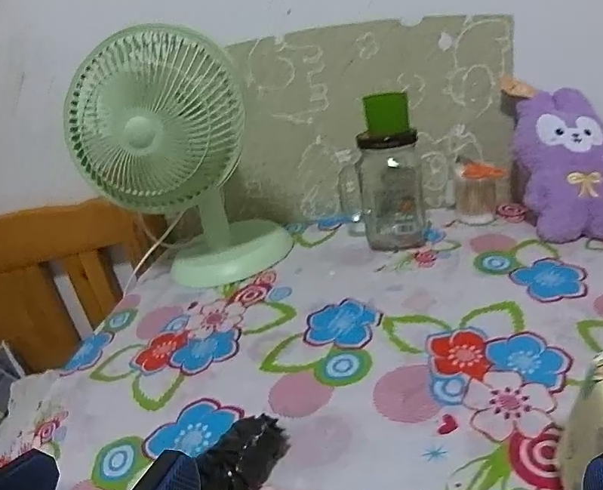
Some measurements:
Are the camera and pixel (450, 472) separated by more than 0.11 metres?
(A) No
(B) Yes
B
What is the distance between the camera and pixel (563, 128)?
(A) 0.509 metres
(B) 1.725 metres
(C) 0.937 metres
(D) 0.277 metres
A
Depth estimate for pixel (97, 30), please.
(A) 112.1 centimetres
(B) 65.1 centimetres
B
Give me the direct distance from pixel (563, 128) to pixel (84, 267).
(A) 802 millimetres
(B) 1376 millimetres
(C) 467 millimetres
A
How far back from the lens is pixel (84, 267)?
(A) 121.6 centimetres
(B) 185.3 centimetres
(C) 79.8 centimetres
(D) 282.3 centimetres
C
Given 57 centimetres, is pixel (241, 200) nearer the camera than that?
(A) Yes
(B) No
B
